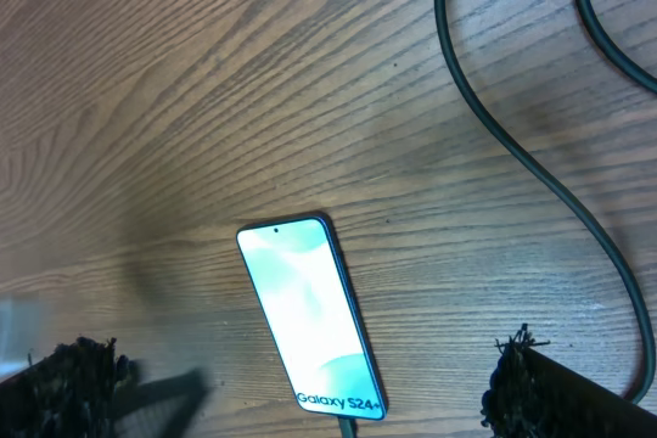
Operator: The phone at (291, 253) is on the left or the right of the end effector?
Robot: left
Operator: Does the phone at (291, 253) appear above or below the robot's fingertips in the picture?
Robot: above
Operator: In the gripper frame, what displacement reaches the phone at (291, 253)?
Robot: 12 mm to the left, then 61 mm down, then 159 mm forward
